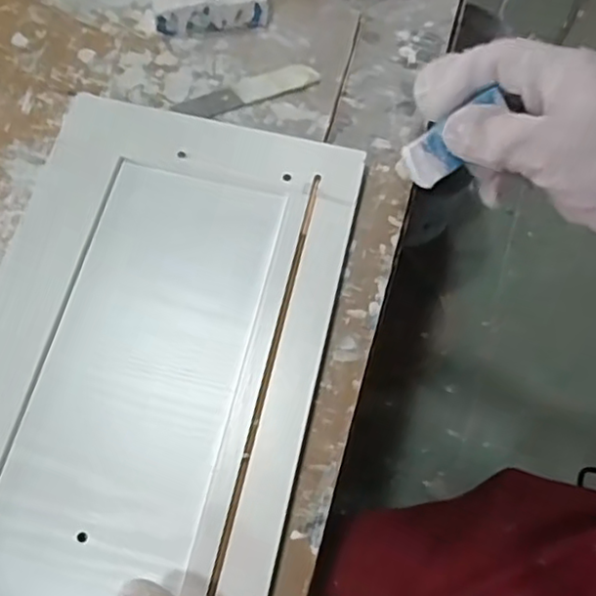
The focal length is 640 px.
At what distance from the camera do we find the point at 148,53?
43.1 centimetres

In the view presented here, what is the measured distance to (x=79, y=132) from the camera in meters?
0.383

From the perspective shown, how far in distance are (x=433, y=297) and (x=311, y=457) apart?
3.127ft

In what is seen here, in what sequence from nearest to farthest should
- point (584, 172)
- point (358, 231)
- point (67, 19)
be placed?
point (584, 172) < point (358, 231) < point (67, 19)

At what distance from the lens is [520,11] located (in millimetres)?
1715

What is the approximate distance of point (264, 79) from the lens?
1.399 ft

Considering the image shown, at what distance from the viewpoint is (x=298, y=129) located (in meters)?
0.412

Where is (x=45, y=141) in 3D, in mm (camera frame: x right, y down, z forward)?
(-155, -93, 393)

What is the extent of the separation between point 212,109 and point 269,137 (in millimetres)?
46

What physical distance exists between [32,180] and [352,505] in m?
0.864

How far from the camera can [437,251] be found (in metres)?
1.229

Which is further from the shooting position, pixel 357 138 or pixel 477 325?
pixel 477 325

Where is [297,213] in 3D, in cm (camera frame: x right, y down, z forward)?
(-0.2, -4.5, 37.1)

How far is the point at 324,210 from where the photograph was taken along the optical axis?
0.371 meters

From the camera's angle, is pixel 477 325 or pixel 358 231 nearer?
pixel 358 231

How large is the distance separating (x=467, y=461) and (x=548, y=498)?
763mm

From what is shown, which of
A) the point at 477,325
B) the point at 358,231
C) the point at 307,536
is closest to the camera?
the point at 307,536

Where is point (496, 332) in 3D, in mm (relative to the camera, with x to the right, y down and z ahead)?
(365, 74, 1241)

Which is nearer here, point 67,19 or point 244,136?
point 244,136

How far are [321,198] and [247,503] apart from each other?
0.175 meters

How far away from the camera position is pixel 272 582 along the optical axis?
0.926ft

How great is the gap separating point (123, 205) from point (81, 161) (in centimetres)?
3.9

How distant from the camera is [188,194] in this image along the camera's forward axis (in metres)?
0.372
